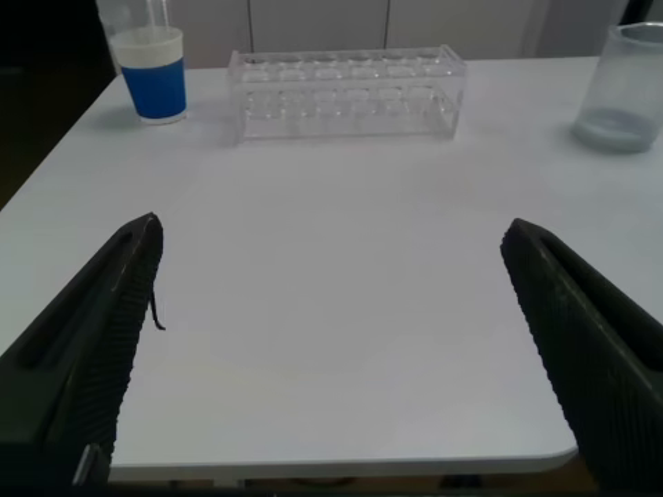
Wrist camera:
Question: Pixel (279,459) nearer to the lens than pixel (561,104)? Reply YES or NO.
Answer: YES

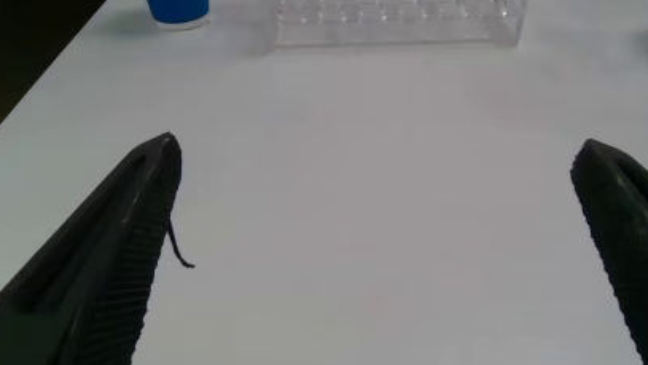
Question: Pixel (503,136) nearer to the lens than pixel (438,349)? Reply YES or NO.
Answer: NO

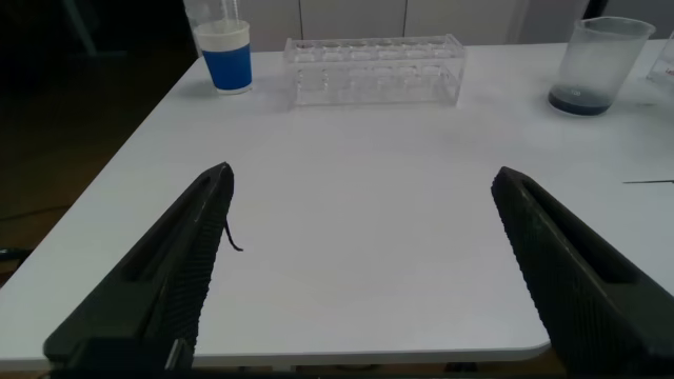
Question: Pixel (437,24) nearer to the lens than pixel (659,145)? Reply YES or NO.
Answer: NO

